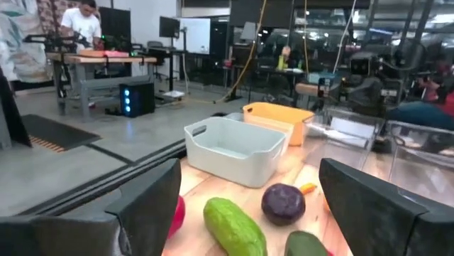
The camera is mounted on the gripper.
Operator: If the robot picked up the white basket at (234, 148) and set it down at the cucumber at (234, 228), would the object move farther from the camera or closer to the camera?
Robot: Closer
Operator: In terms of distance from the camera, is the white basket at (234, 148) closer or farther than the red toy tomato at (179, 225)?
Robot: Farther
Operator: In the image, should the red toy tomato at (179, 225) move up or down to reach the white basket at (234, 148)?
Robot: Up
